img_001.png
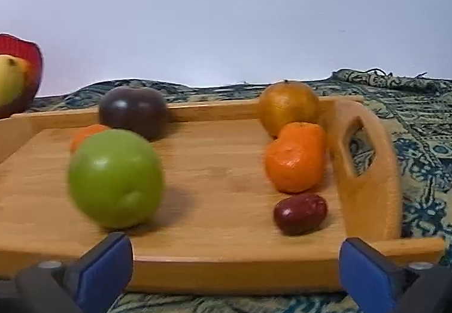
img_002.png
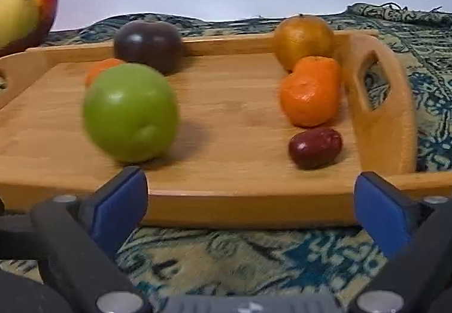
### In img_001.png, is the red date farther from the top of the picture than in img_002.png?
yes

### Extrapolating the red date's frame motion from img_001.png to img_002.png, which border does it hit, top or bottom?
top

